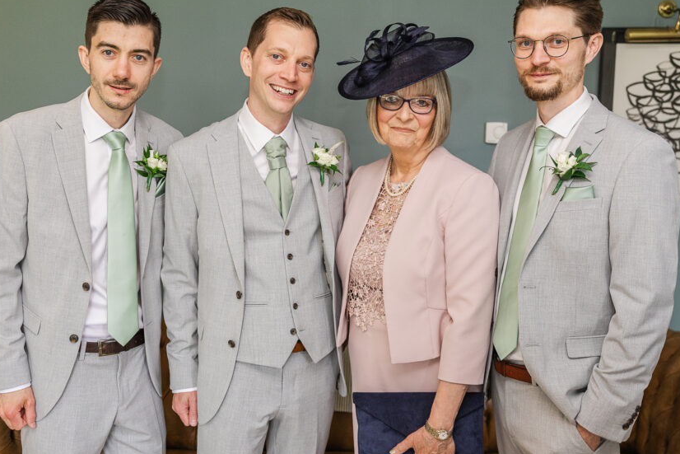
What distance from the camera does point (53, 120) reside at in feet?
6.01

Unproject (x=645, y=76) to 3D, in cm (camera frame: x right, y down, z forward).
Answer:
(149, -74, 283)

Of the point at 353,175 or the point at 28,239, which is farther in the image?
the point at 353,175

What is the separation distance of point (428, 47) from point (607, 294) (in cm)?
93

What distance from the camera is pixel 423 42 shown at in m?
1.88

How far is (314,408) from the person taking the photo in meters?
1.96

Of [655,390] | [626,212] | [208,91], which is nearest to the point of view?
[626,212]

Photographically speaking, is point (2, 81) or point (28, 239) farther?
point (2, 81)

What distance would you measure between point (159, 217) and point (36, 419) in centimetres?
75

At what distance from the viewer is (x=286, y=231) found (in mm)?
1901

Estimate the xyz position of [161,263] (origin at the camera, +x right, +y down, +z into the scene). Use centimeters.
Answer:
(-62, 13, 199)

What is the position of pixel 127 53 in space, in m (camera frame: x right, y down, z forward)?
(-0.68, -0.56, 1.83)

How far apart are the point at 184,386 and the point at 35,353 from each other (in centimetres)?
48

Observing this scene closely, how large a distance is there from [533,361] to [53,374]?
1.47 meters

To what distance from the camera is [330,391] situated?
79.9 inches

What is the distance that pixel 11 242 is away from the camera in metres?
1.78

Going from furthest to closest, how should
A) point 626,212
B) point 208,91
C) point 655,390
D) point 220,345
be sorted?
point 208,91 > point 655,390 > point 220,345 > point 626,212

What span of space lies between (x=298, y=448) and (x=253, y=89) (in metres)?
1.23

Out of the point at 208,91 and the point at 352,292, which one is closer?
the point at 352,292

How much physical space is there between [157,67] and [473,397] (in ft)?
4.95

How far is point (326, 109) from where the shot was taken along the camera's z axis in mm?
2949

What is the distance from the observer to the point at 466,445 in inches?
69.9

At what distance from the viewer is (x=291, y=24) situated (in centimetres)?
191
